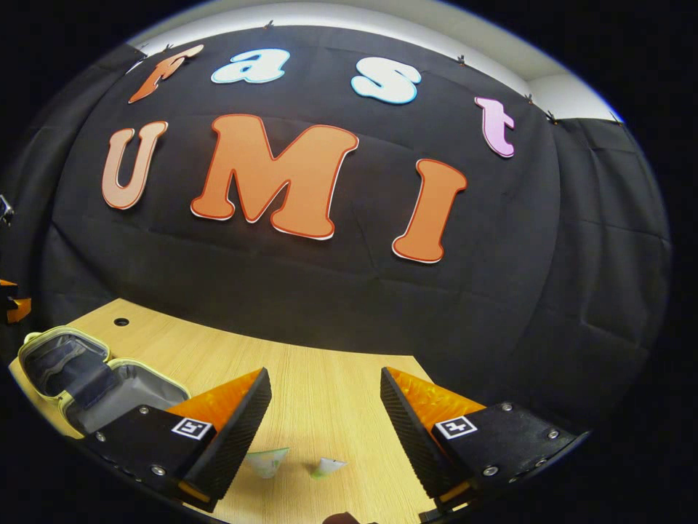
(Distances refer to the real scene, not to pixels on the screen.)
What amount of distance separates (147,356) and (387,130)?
0.891m

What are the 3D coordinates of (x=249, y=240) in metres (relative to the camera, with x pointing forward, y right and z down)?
(0.532, -0.240, -0.061)

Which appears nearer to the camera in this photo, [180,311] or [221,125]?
[221,125]

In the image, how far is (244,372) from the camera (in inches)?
18.99

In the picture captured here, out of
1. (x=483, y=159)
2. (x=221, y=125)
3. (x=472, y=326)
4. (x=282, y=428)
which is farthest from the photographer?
(x=472, y=326)

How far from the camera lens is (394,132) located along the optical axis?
0.507 m

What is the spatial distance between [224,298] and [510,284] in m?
0.936

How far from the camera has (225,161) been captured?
0.460 meters

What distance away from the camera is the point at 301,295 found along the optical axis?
0.601 m

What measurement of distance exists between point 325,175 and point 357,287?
1.071 feet

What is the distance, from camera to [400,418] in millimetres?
96

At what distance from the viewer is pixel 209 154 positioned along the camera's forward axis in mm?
448

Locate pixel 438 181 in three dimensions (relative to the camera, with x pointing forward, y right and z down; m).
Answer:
(0.561, 0.241, -0.241)

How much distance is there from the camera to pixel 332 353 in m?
0.677

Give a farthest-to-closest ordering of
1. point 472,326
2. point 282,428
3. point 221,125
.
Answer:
1. point 472,326
2. point 221,125
3. point 282,428

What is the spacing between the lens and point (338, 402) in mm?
467

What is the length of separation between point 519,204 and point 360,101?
24.34 inches

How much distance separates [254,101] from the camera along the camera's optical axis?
1.415 feet

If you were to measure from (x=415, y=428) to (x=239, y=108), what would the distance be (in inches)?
27.73

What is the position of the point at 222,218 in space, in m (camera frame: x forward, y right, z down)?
(0.501, -0.301, -0.122)

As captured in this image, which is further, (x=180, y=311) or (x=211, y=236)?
(x=180, y=311)

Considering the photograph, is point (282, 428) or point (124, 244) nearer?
point (282, 428)

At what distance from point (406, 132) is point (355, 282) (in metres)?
0.468
